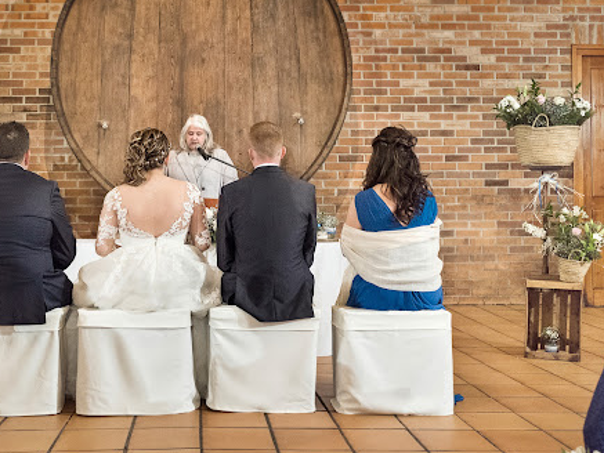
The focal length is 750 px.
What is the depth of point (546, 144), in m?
3.73
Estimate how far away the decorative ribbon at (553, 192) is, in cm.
498.4
